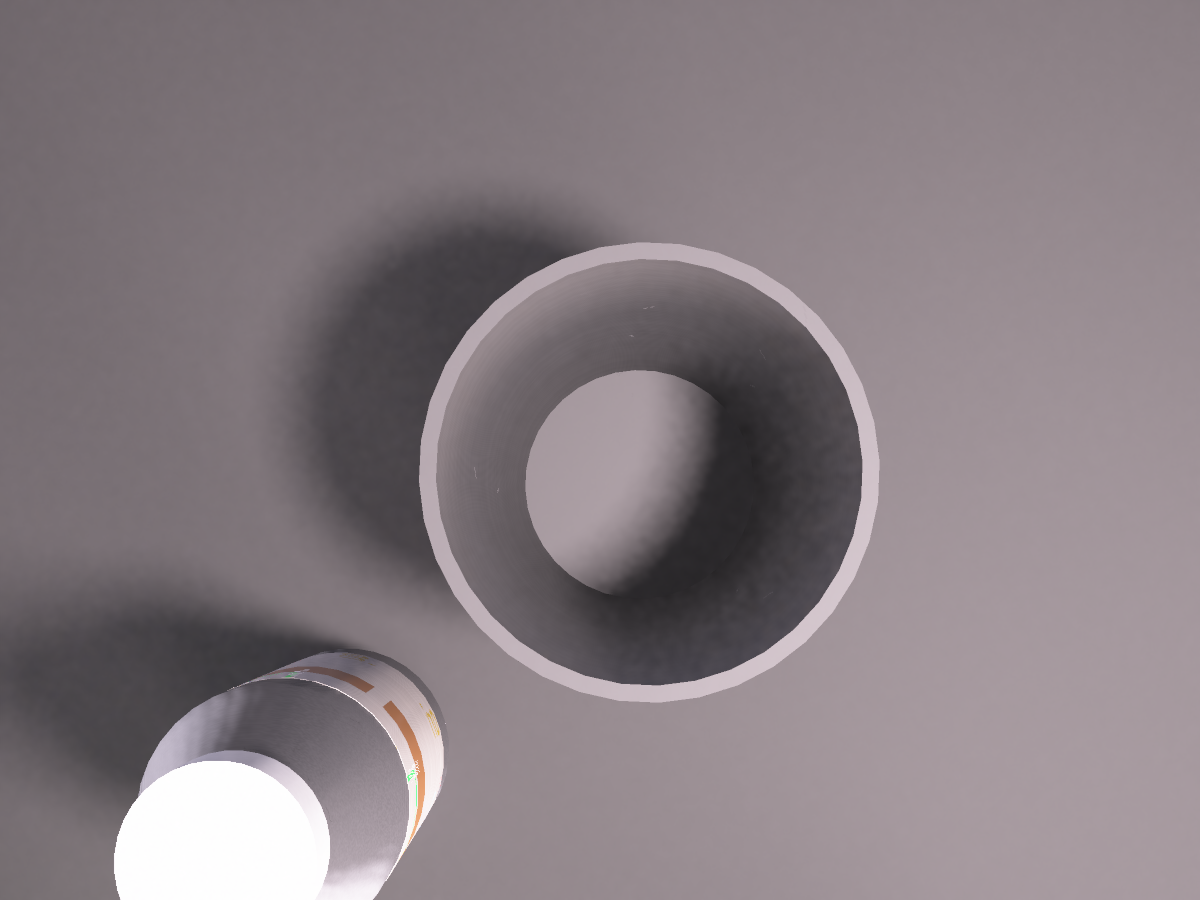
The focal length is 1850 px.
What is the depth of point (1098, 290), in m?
0.419
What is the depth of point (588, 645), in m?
0.351
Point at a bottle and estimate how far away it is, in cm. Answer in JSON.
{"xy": [288, 786], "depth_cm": 27.5}
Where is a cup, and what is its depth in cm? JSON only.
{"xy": [649, 472], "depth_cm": 41.3}
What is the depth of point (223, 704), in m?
0.311
